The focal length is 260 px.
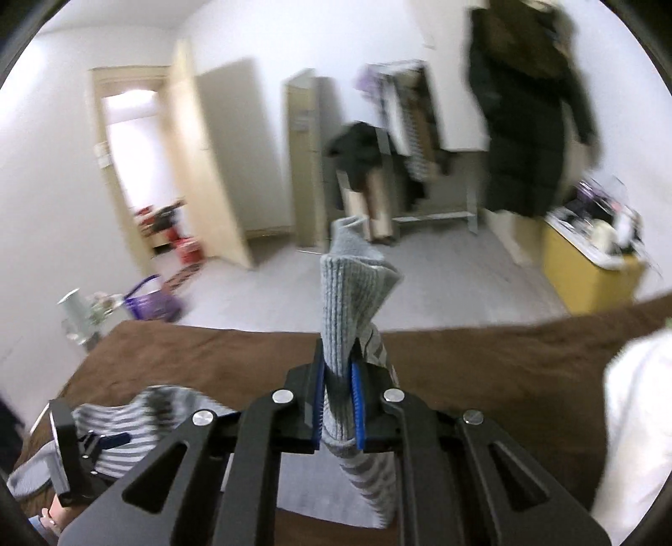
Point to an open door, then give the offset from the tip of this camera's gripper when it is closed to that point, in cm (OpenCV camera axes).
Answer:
(202, 168), offset (-103.7, -89.6, 156.5)

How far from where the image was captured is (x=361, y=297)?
0.357 feet

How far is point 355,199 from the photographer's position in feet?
5.333

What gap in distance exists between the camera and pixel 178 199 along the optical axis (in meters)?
3.672

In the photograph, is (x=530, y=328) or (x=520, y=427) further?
(x=530, y=328)

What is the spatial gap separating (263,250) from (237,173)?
0.770 metres

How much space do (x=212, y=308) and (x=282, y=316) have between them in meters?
0.584

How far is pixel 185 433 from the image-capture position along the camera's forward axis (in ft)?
0.185

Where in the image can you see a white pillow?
(634, 420)

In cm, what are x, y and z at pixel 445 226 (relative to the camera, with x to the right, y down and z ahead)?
(83.7, -39.7, 181.3)

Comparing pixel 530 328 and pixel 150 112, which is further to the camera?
pixel 150 112

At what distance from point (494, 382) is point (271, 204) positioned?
2.230 m

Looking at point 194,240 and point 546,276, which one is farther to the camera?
point 194,240

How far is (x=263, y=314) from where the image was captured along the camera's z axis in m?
1.384

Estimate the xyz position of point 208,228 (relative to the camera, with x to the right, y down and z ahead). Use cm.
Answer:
(-124.4, -49.4, 229.8)

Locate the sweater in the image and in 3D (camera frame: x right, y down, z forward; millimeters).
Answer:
(160, 408), at (-306, 225, 334)

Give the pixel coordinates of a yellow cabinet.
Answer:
(588, 273)

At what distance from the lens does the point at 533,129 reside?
27.99 inches

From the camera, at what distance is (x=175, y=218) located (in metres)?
3.444

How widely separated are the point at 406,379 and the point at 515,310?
92.9cm

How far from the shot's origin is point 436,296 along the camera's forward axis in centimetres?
118.3
